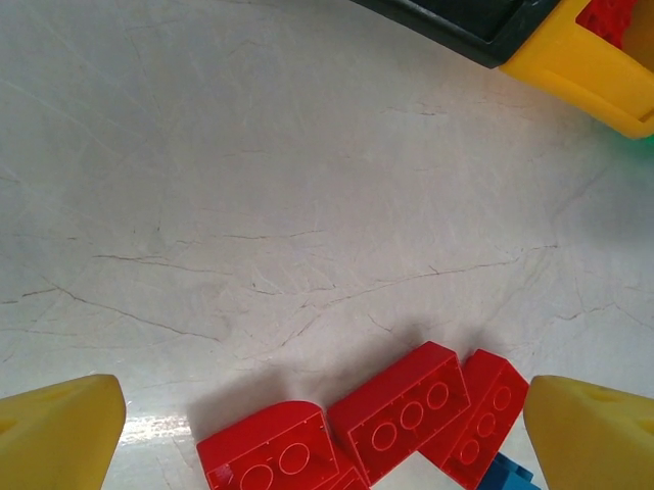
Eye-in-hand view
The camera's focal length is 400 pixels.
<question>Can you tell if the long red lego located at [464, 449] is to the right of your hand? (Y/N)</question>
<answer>Y</answer>
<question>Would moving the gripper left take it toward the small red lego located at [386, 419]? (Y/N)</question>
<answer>N</answer>
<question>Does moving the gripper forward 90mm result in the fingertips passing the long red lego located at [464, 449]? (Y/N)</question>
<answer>Y</answer>
